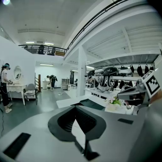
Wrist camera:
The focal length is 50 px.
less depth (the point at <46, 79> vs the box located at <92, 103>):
The box located at <92, 103>
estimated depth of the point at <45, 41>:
412 cm
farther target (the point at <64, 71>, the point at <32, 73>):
The point at <64, 71>
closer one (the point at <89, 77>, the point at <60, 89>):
The point at <89, 77>
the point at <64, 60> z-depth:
354 cm
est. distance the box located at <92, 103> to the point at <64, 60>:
391 cm
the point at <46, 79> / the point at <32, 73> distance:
258 cm
